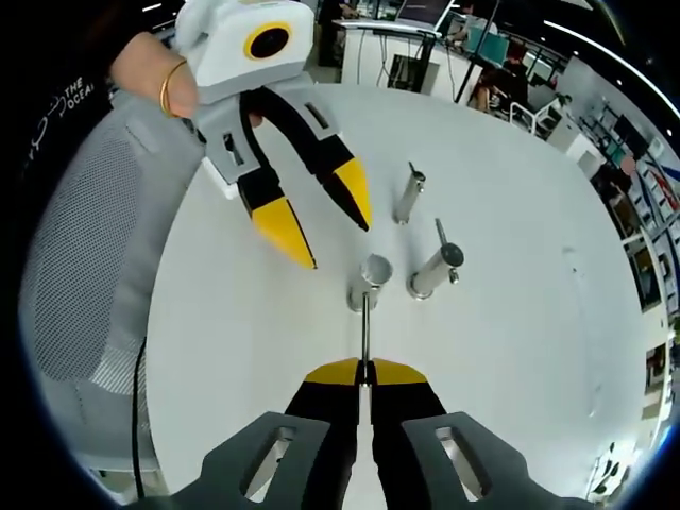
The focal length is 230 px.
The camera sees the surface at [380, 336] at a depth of 17.9 cm.
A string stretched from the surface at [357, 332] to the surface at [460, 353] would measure 9.8 cm.
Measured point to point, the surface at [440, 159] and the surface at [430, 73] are 194.4 cm apart.
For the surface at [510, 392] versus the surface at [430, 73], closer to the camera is the surface at [510, 392].
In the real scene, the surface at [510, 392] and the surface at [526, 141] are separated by 63.6 cm, point to point.
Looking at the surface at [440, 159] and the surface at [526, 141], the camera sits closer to the surface at [440, 159].
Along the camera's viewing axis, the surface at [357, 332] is 17.9 cm out.
